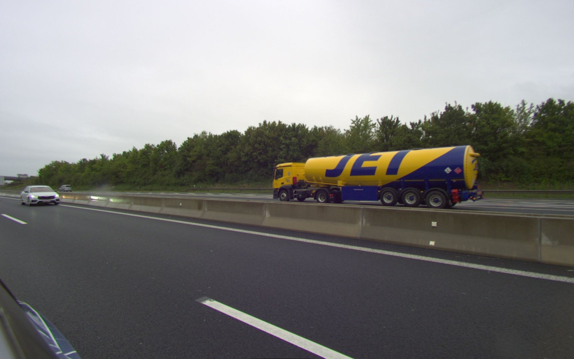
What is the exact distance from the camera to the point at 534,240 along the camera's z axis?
17.9 feet

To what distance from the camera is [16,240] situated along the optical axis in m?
8.24

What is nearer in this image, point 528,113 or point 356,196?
point 356,196

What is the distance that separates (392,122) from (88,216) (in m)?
42.6

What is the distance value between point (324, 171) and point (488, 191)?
10867mm

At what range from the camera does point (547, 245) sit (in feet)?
17.5

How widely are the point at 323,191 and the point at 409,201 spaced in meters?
6.30

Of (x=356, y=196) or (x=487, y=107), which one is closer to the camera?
(x=356, y=196)

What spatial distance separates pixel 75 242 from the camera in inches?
308

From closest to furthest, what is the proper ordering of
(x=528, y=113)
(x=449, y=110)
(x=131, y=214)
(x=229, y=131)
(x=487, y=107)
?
(x=131, y=214) → (x=528, y=113) → (x=487, y=107) → (x=449, y=110) → (x=229, y=131)

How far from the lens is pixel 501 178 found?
14.2 m

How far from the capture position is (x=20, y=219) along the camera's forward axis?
13.6 m

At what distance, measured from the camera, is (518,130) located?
120ft

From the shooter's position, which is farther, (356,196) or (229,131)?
(229,131)

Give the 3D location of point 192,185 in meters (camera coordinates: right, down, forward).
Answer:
(-19.35, 1.57, 63.71)

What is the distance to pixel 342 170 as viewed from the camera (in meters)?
20.0

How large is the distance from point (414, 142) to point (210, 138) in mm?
42697

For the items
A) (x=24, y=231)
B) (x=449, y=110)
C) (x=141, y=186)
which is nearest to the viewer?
(x=24, y=231)

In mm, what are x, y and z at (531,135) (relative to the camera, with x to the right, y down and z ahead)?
(29491, -4906, 35377)

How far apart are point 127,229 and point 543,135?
43.6 m

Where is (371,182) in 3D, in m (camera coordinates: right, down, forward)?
(5.59, 0.24, 18.66)

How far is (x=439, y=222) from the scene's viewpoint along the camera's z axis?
6.52 meters

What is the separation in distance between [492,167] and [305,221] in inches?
430
